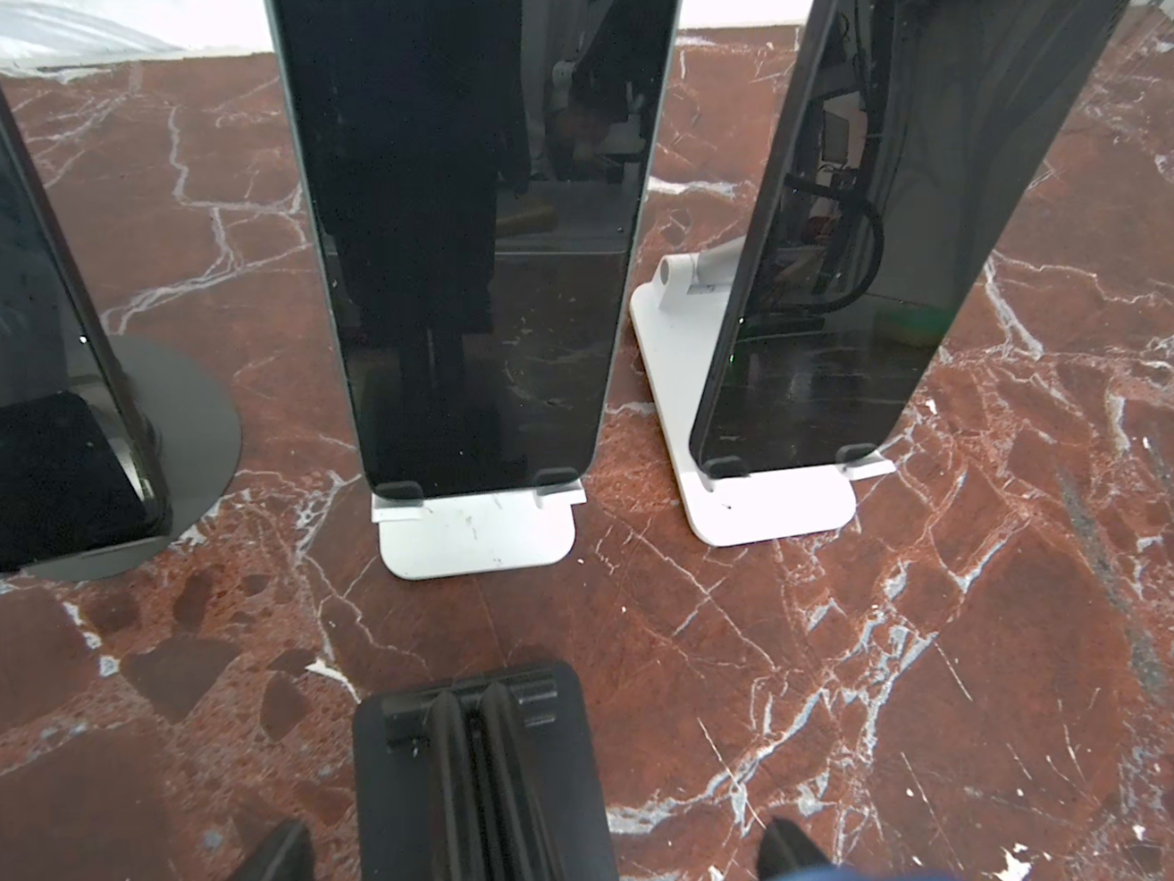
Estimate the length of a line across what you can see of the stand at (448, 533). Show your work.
True span ~ 6.7 cm
Opposite edges: (379, 539), (575, 524)
Apparent span = sqrt((575 - 379)**2 + (539 - 524)**2) = 197 px
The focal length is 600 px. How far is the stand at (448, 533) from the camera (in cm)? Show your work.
Distance from the camera = focal length * true span / apparent span = 600 * 6.7 / 197 = 20.4 cm
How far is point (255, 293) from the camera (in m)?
0.237
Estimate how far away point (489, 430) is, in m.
0.171
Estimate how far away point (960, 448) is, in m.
0.254
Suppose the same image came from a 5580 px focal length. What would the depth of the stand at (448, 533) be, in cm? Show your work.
Distance from the camera = focal length * true span / apparent span = 5580 * 6.7 / 197 = 189.8 cm
